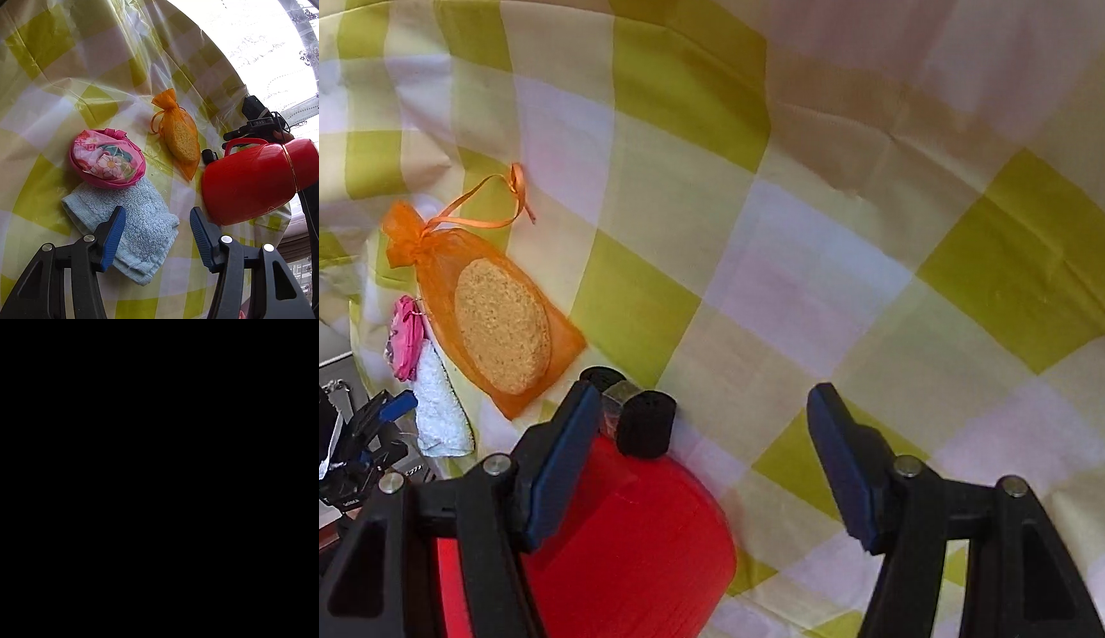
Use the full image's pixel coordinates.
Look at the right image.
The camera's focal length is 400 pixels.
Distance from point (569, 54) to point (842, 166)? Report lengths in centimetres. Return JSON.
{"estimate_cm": 8.9}

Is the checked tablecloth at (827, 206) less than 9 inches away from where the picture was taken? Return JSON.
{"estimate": true}

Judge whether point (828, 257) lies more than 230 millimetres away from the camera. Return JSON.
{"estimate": false}

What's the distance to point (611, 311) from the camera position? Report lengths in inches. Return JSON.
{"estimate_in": 5.6}

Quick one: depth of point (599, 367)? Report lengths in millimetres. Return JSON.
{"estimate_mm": 159}

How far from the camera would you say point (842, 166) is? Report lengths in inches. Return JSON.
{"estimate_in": 3.5}

